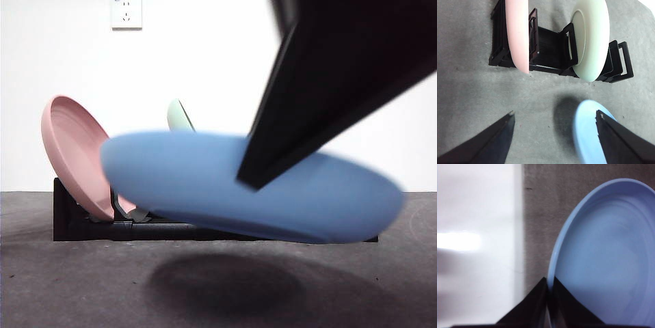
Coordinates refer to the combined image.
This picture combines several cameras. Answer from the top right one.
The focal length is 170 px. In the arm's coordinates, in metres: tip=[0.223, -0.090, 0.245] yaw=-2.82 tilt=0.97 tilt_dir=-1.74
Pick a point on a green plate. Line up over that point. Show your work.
Green plate: at (591, 33)
Where the gripper would land: (482, 141)
Offset right in the picture: about 0.118 m
Offset up in the picture: about 0.176 m
Picture right, in the arm's axes = (cos(yaw), sin(yaw)) = (cos(-2.82), sin(-2.82)) = (-0.949, -0.316)
Picture up, in the arm's axes = (-sin(yaw), cos(yaw)) = (0.316, -0.949)
Move = offset right * picture right + offset up * picture up = 0.118 * (-0.949, -0.316) + 0.176 * (0.316, -0.949) = (-0.056, -0.204) m
Target = tip + move = (0.223, -0.090) + (-0.056, -0.204) = (0.167, -0.294) m
Distance to move = sqrt((-0.056)^2 + (-0.204)^2) = 0.212 m
Already lined up (within 0.02 m)? 0.212 >= 0.02, so no
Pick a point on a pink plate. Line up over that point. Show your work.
Pink plate: at (518, 27)
Where the gripper would land: (482, 141)
Offset right in the picture: about -0.017 m (as if seen from straight overhead; perspective puts the point's pixel right of the landing spot)
Offset up in the picture: about 0.124 m
Picture right, in the arm's axes = (cos(yaw), sin(yaw)) = (cos(-2.82), sin(-2.82)) = (-0.949, -0.316)
Picture up, in the arm's axes = (-sin(yaw), cos(yaw)) = (0.316, -0.949)
Move = offset right * picture right + offset up * picture up = -0.017 * (-0.949, -0.316) + 0.124 * (0.316, -0.949) = (0.055, -0.112) m
Target = tip + move = (0.223, -0.090) + (0.055, -0.112) = (0.278, -0.202) m
Distance to move = sqrt(0.055^2 + (-0.112)^2) = 0.125 m
Already lined up (within 0.02 m)? 0.125 >= 0.02, so no
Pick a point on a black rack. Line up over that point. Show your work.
Black rack: at (553, 49)
Where the gripper would land: (482, 141)
Offset right in the picture: about 0.129 m
Offset up in the picture: about 0.228 m
Picture right, in the arm's axes = (cos(yaw), sin(yaw)) = (cos(-2.82), sin(-2.82)) = (-0.949, -0.316)
Picture up, in the arm's axes = (-sin(yaw), cos(yaw)) = (0.316, -0.949)
Move = offset right * picture right + offset up * picture up = 0.129 * (-0.949, -0.316) + 0.228 * (0.316, -0.949) = (-0.050, -0.257) m
Target = tip + move = (0.223, -0.090) + (-0.050, -0.257) = (0.173, -0.347) m
Distance to move = sqrt((-0.050)^2 + (-0.257)^2) = 0.262 m
Already lined up (within 0.02 m)? 0.262 >= 0.02, so no
